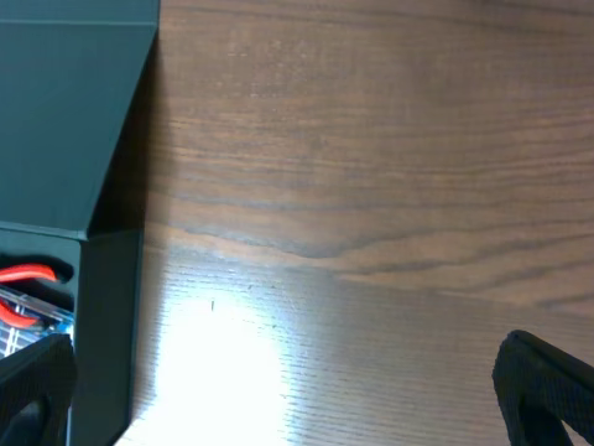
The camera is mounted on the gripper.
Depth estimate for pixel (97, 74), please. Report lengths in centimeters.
~30.1 cm

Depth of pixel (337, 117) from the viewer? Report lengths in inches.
~12.0 in

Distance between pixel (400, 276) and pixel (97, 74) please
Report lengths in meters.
~0.282 m

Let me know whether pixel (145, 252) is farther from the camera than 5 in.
yes

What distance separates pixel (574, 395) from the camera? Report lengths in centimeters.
~6.9 cm

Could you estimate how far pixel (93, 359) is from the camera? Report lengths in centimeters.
~8.4 cm

